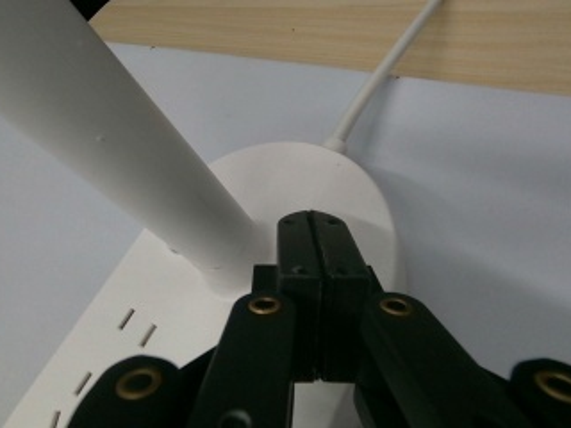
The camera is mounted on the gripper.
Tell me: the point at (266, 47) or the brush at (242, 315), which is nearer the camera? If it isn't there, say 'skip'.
skip
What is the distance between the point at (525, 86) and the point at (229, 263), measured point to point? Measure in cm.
16.7 centimetres
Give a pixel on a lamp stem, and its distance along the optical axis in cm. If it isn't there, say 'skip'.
(113, 141), 7.1 centimetres
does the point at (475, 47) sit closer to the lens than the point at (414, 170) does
no
